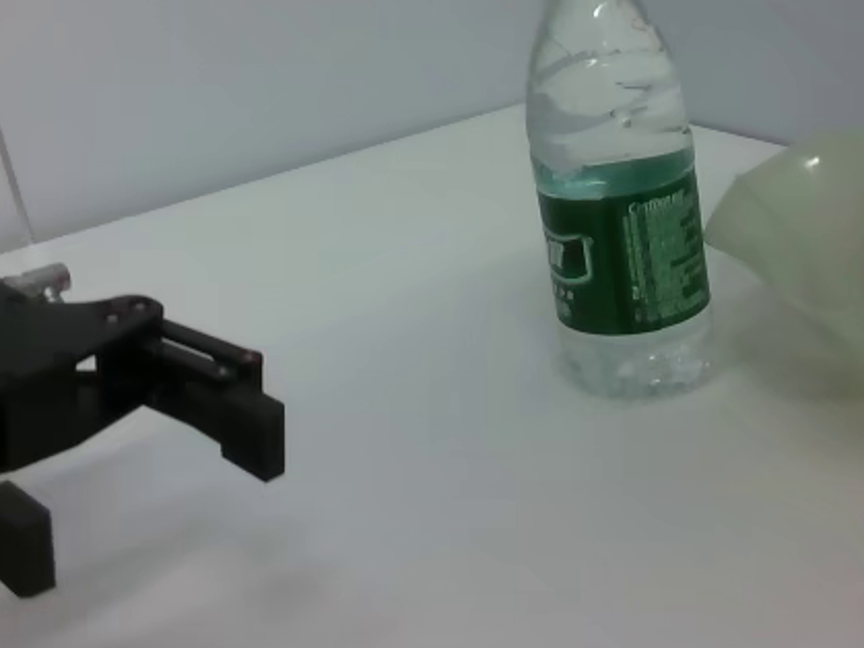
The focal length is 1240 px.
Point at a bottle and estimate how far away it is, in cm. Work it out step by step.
Location: (607, 120)
Edge pixels: (535, 167), (692, 143)
Size in the image = √((692 - 535)² + (167 - 143)²) = 159 px
Real size ≈ 5.8 cm
Distance = focal length × real size / size in the image = 1240 × 5.8 / 159 = 45.2 cm
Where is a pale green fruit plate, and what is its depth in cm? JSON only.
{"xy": [801, 219], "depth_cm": 52.2}
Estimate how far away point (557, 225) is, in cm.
46.1
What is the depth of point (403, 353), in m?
0.55
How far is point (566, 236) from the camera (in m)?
0.46
